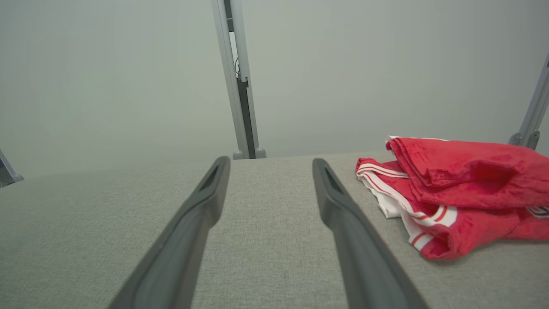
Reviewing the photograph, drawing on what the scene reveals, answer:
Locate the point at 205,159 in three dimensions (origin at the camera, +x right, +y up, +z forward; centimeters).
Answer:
(-27.0, 4.2, 82.8)

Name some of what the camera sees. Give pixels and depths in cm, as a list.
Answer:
- garment (463, 188): 23.5 cm

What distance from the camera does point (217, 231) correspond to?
261mm

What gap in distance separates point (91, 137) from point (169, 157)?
1.029ft

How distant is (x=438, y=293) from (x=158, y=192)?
39.5 centimetres

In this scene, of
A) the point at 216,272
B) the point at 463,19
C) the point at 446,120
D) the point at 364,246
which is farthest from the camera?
the point at 446,120

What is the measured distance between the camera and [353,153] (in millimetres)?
445

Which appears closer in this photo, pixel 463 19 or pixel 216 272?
pixel 216 272

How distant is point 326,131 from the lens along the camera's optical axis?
79.1 cm

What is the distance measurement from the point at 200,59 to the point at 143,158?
46.6 cm

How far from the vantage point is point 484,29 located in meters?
0.61

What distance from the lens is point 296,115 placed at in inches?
30.13

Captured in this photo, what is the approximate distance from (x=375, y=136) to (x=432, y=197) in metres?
0.61

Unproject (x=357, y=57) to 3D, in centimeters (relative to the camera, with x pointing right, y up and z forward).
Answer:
(27.3, 36.4, 66.9)

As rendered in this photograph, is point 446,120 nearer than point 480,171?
No

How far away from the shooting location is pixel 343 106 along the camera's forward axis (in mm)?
742

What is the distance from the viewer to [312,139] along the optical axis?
31.75 inches

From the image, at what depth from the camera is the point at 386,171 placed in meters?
0.33
